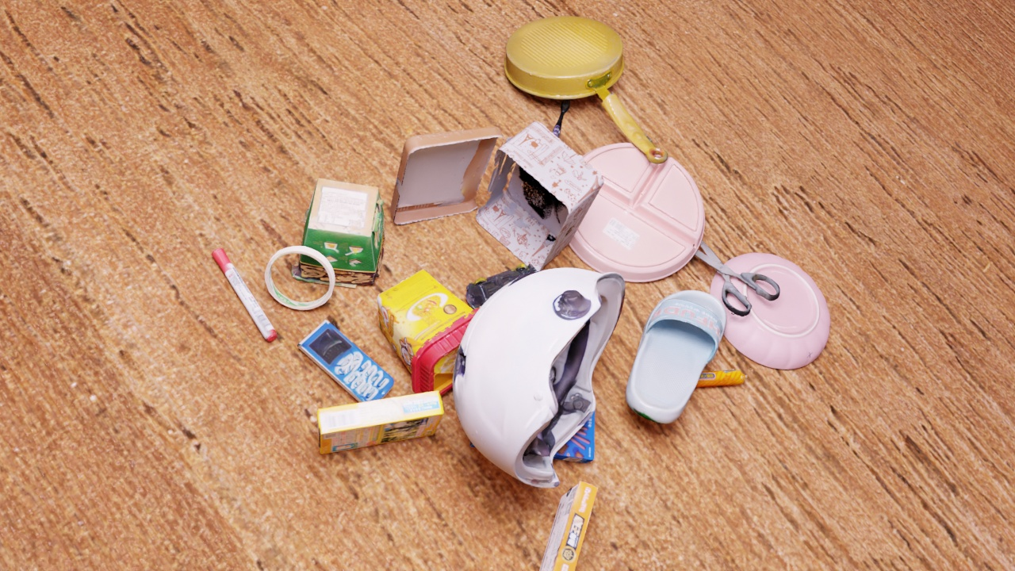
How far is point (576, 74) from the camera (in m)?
1.119
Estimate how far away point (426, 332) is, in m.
0.855
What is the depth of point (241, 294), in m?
0.917
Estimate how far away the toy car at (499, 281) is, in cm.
99.9
